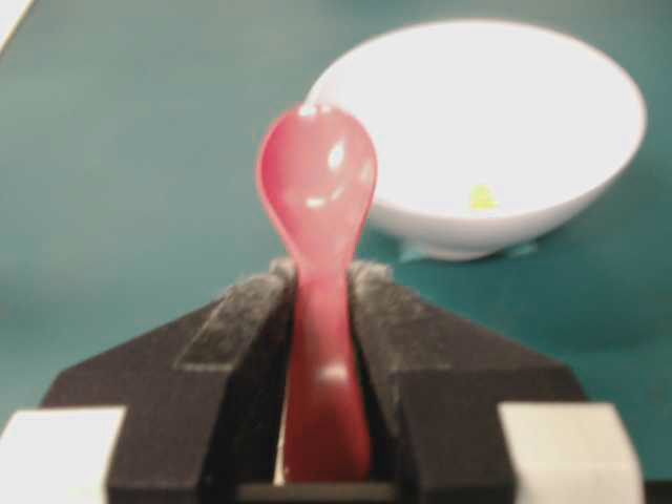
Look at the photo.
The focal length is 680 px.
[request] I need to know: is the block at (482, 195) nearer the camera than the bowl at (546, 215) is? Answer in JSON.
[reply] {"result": false}
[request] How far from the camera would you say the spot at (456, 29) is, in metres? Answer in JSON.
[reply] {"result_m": 0.363}
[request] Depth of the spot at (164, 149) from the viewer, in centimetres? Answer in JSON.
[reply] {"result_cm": 42.5}
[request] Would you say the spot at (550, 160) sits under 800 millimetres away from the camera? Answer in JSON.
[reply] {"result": true}
